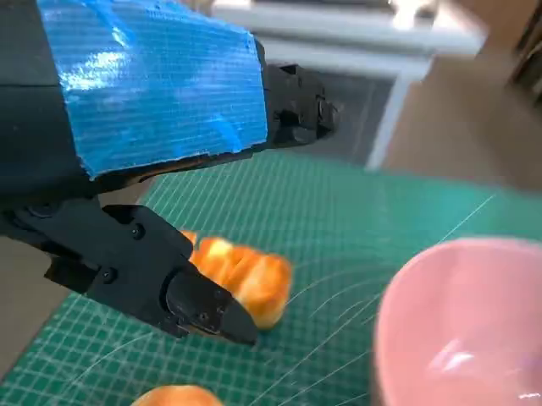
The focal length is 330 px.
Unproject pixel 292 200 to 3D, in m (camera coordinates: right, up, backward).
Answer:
(0.025, 0.006, -0.372)

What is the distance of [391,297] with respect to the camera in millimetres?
180

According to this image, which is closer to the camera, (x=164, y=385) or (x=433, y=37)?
(x=164, y=385)

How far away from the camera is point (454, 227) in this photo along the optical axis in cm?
35.4

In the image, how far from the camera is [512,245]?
0.21 metres

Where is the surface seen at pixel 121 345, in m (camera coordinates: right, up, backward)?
(-0.108, -0.102, -0.240)

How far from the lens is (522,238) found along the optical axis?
349 millimetres

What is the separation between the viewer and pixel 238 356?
240 mm

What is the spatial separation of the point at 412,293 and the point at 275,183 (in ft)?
0.72

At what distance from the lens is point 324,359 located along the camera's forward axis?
0.24 metres

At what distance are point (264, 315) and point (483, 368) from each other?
16.0 cm

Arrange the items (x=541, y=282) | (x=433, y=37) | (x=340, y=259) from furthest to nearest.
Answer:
(x=433, y=37) → (x=340, y=259) → (x=541, y=282)

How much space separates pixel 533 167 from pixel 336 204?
173.4cm

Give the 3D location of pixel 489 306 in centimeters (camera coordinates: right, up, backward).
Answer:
(15.3, -7.1, -22.9)

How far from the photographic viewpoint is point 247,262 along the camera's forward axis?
0.838 feet

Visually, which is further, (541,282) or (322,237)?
(322,237)

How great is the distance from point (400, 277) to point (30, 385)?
9.69 inches

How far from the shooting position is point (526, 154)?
168.5 centimetres

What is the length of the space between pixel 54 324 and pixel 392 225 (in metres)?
0.32

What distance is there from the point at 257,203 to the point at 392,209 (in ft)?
0.50

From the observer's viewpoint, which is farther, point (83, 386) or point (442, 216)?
point (442, 216)

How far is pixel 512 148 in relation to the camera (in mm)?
1720

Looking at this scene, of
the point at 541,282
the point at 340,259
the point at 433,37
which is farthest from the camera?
the point at 433,37
